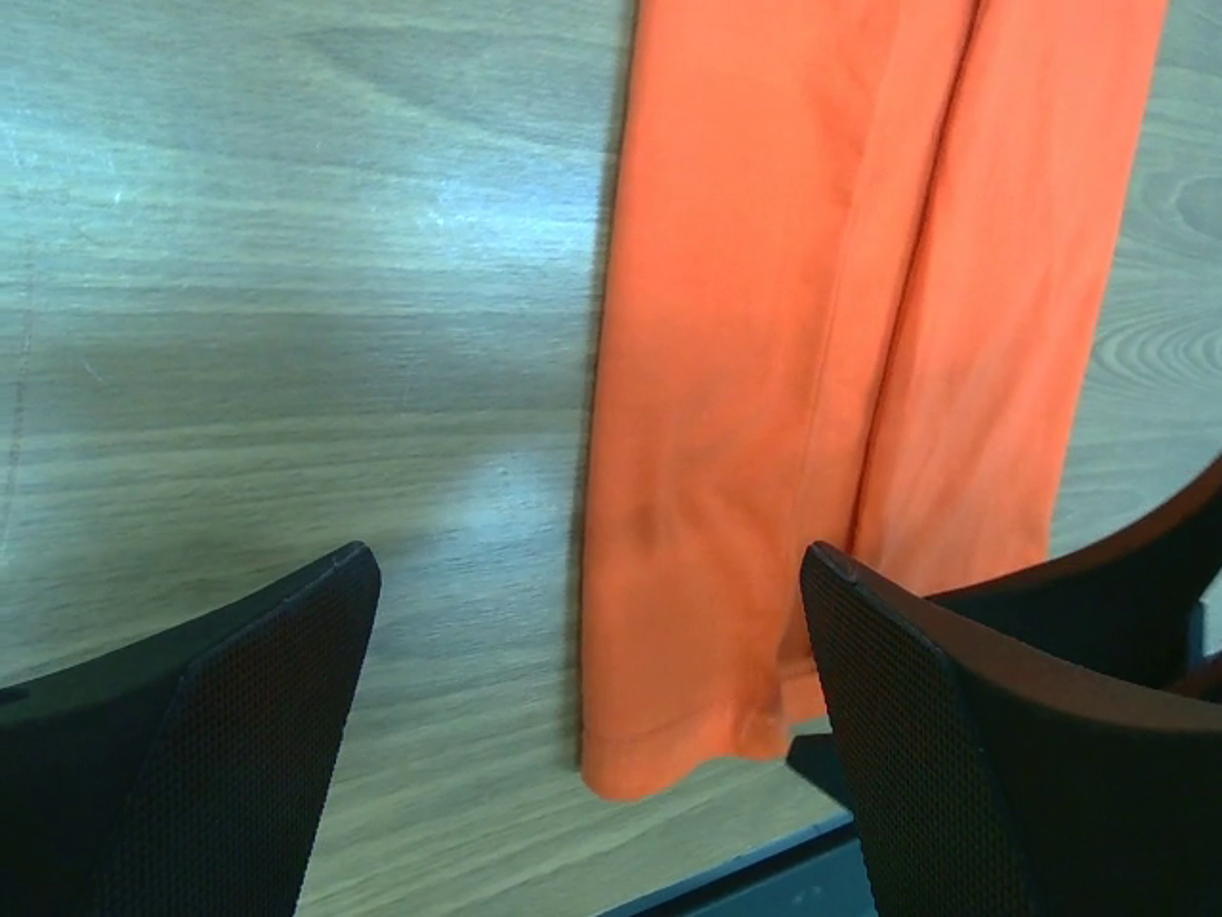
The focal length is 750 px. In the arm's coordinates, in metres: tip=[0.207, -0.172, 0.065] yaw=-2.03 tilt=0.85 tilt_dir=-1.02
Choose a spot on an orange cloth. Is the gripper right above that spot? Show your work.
Orange cloth: pixel (871, 195)
Spot straight below the gripper: (485, 507)
Error right in the image: about 0.133 m
Error up in the image: about 0.088 m
Image right, in the arm's axes = (cos(yaw), sin(yaw)) = (cos(-2.03), sin(-2.03)) = (-0.443, -0.896)
Image up, in the arm's axes = (-sin(yaw), cos(yaw)) = (0.896, -0.443)
Move = error right * image right + error up * image up = 0.133 * (-0.443, -0.896) + 0.088 * (0.896, -0.443) = (0.020, -0.158) m
Target = tip + move = (0.207, -0.172) + (0.020, -0.158) = (0.227, -0.330) m
Length of the move = sqrt(0.020^2 + (-0.158)^2) = 0.159 m
Lined up (within 0.02 m)? 0.159 >= 0.02, so no
